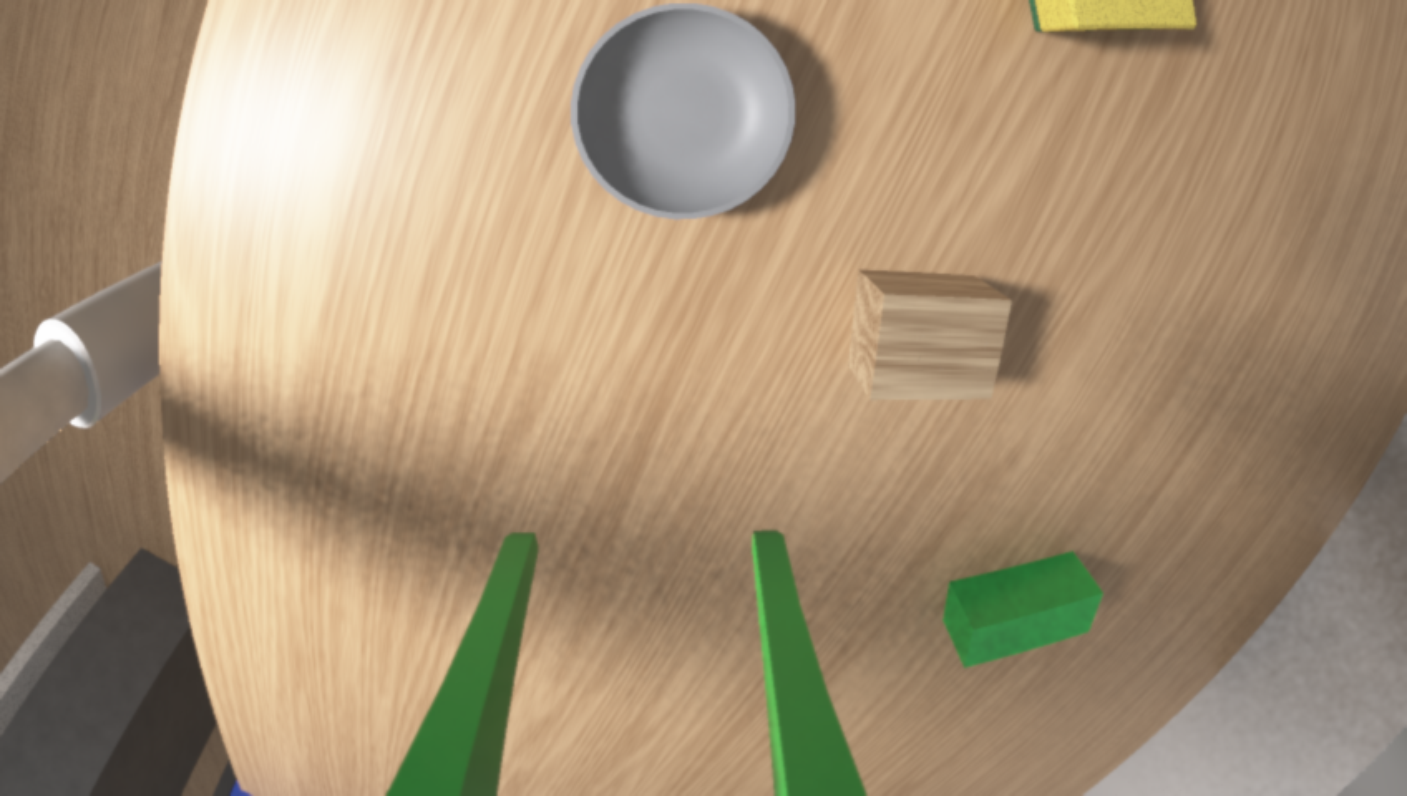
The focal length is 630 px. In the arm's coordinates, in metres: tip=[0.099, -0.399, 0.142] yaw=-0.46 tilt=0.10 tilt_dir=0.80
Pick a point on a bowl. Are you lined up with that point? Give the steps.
Bowl: pixel (682, 111)
Spot straight below the gripper: (660, 247)
Error right in the image ≈ 0.013 m
Error up in the image ≈ 0.068 m
Image right, in the arm's axes = (cos(yaw), sin(yaw)) = (cos(-0.46), sin(-0.46)) = (0.896, -0.444)
Image up, in the arm's axes = (-sin(yaw), cos(yaw)) = (0.444, 0.896)
Move = error right × image right + error up × image up = 0.013 × (0.896, -0.444) + 0.068 × (0.444, 0.896) = (0.042, 0.055) m
Goal = tip + move = (0.099, -0.399) + (0.042, 0.055) = (0.141, -0.344) m
Distance to move = √(0.042² + 0.055²) = 0.069 m
Lined up (within 0.02 m)? 0.069 ≥ 0.02, so no
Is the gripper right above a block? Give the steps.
Block: pixel (926, 335)
Spot straight below the gripper: (660, 247)
Error right in the image ≈ 0.128 m
Error up in the image ≈ -0.035 m
Image right, in the arm's axes = (cos(yaw), sin(yaw)) = (cos(-0.46), sin(-0.46)) = (0.896, -0.444)
Image up, in the arm's axes = (-sin(yaw), cos(yaw)) = (0.444, 0.896)
Move = error right × image right + error up × image up = 0.128 × (0.896, -0.444) + (-0.035) × (0.444, 0.896) = (0.099, -0.088) m
Goal = tip + move = (0.099, -0.399) + (0.099, -0.088) = (0.198, -0.487) m
Distance to move = √(0.099² + (-0.088)²) = 0.132 m
Lined up (within 0.02 m)? 0.132 ≥ 0.02, so no
